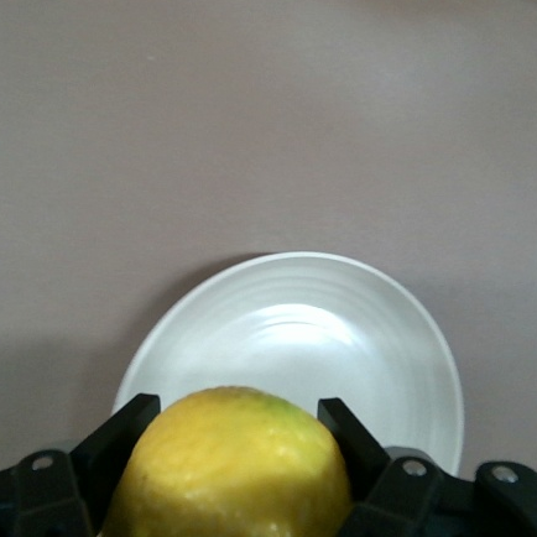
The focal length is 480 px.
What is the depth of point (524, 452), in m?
0.32
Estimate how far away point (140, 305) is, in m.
0.25
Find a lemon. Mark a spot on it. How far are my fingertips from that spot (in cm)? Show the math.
Where the fingertips would meet: pixel (239, 426), depth ≈ 16.4 cm
Lemon: pixel (234, 462), depth ≈ 10.2 cm
Forward = object depth − fingertip depth = 10.2 − 16.4 = -6.2 cm
Right of the fingertips ≈ 0.3 cm
Down from the fingertips ≈ -1.6 cm
Distance = √(forward² + right² + down²) = √((-6.2)² + 0.3² + (-1.6)²) = 6.4 cm
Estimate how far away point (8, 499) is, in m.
0.10
